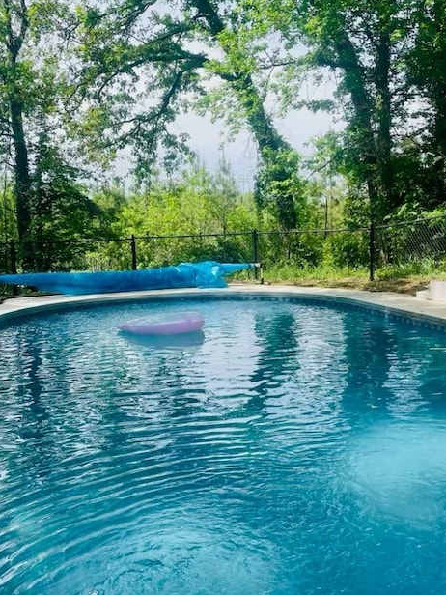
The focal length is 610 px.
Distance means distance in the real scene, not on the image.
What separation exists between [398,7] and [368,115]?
7.33ft

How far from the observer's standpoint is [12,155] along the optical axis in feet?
52.0

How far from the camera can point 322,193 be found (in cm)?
1668

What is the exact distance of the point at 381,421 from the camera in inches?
173

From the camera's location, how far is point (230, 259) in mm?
15943

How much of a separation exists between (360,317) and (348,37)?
7504mm

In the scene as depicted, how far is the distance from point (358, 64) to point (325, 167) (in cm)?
239

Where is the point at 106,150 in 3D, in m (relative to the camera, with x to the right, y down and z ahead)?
(-3.08, -3.90, 16.37)

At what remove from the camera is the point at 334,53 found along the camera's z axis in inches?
513

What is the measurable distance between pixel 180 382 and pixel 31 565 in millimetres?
3137

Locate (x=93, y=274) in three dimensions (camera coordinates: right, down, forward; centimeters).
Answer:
(-277, -48, 1310)

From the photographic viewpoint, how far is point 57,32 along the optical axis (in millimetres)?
15640

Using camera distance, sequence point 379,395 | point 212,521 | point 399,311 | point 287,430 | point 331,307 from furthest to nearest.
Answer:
point 331,307 → point 399,311 → point 379,395 → point 287,430 → point 212,521

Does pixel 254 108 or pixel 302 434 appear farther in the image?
pixel 254 108

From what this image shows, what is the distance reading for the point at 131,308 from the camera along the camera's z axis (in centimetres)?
1153

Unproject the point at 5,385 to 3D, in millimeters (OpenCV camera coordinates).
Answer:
(-2092, 853, 5896)

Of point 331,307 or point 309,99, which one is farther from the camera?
point 309,99

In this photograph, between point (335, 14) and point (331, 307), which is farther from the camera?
point (335, 14)

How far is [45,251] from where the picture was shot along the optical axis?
15.1 meters

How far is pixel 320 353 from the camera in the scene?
22.5 ft

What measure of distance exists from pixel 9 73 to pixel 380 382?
12.7 metres

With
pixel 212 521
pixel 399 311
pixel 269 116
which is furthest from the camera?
pixel 269 116

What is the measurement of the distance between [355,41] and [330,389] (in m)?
10.9
